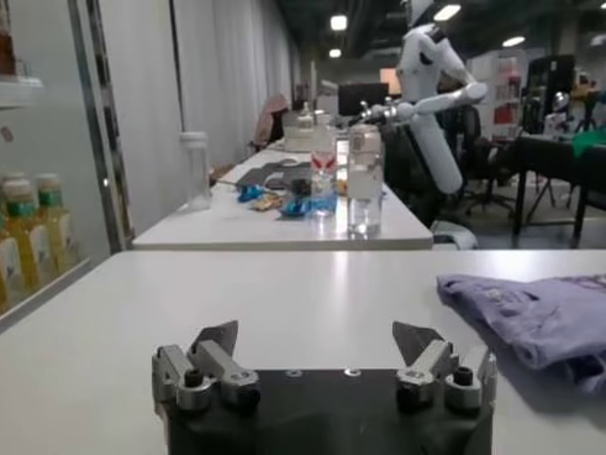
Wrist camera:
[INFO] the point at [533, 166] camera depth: 283.8 centimetres
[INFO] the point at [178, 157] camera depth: 303.8 centimetres
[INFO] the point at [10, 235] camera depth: 65.2 centimetres
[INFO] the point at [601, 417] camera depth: 32.1 centimetres
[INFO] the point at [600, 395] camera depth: 34.6 centimetres
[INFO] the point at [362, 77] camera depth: 628.8 centimetres
